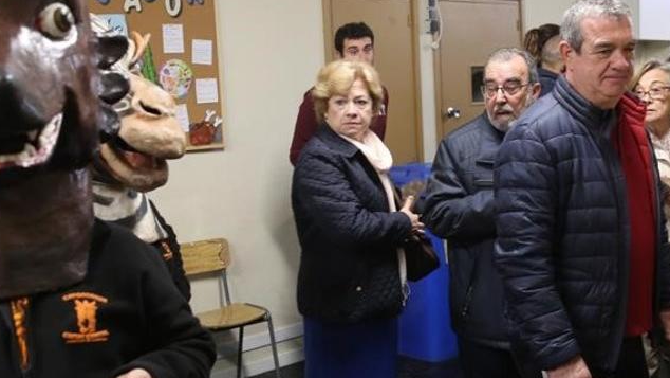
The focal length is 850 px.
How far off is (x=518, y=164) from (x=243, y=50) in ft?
8.56

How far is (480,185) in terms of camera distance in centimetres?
241

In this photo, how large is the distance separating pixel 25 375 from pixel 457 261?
1.53 meters

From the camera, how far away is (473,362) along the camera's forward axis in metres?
2.39

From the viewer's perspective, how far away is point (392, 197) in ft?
8.79

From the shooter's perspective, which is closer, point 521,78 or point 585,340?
point 585,340

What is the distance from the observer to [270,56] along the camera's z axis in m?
4.34

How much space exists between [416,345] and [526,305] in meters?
2.56

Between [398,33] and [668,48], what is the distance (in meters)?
2.95

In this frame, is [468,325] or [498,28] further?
[498,28]

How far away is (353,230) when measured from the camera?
2481 millimetres

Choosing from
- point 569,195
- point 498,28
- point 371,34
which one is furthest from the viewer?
point 498,28

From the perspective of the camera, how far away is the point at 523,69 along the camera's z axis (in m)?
2.51

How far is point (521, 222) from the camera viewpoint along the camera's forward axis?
183 centimetres

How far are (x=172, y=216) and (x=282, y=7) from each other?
1.22 m

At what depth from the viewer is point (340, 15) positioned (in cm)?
461

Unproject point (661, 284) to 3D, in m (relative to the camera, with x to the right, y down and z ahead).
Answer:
(0.83, 0.24, 2.11)

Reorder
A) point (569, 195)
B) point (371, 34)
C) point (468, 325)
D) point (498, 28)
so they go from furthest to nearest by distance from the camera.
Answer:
1. point (498, 28)
2. point (371, 34)
3. point (468, 325)
4. point (569, 195)

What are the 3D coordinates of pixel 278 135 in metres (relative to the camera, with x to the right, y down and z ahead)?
(-0.29, -0.28, 4.39)

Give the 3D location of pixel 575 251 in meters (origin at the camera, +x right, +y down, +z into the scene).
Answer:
(0.53, 0.14, 1.85)

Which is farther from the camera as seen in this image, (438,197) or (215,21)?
(215,21)

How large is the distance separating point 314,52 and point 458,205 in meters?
2.31

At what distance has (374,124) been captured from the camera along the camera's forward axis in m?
3.62
